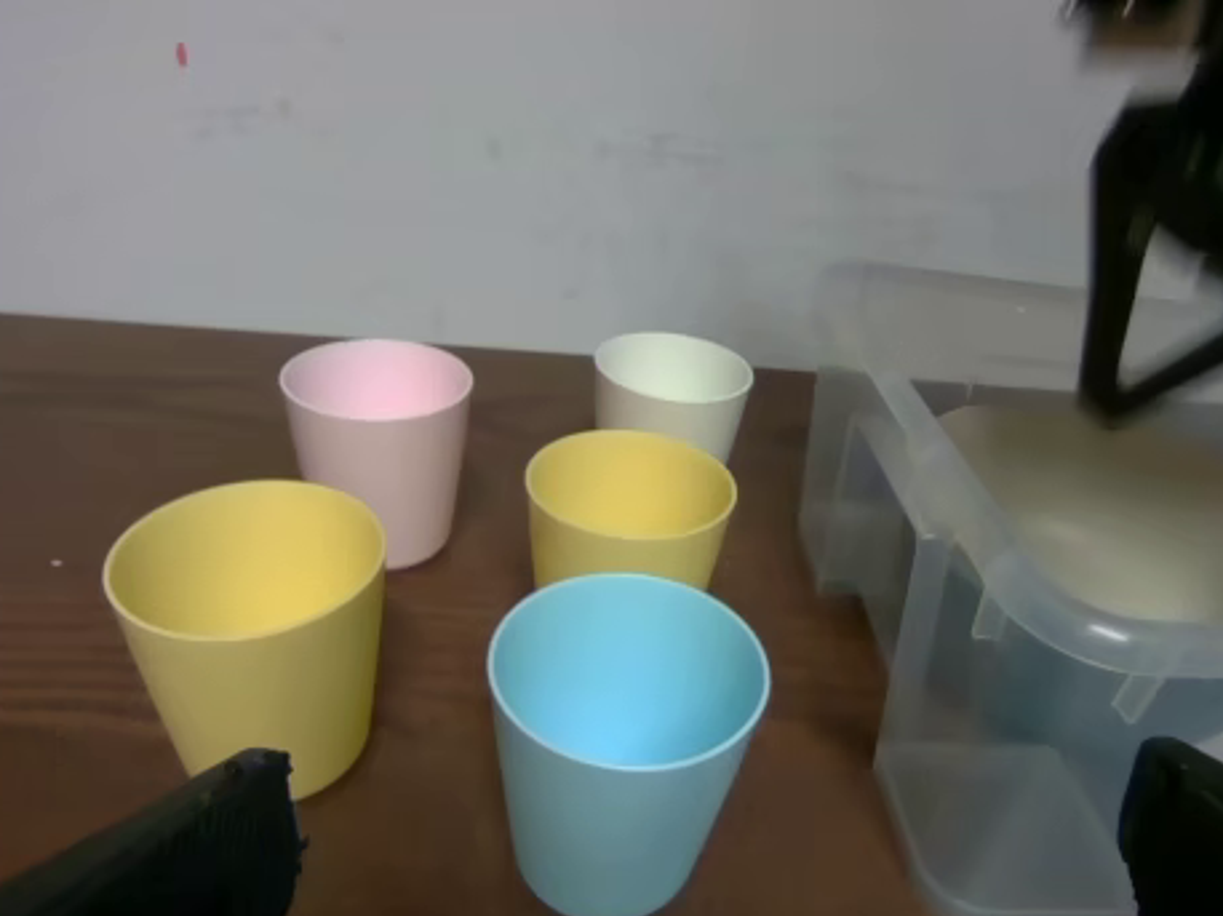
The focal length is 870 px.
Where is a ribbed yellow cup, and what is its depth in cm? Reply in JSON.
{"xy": [244, 572], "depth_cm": 29.2}
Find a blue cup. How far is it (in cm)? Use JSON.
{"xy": [628, 666], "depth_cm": 27.6}
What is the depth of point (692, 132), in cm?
54.0
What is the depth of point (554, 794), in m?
0.216
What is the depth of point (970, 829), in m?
0.251
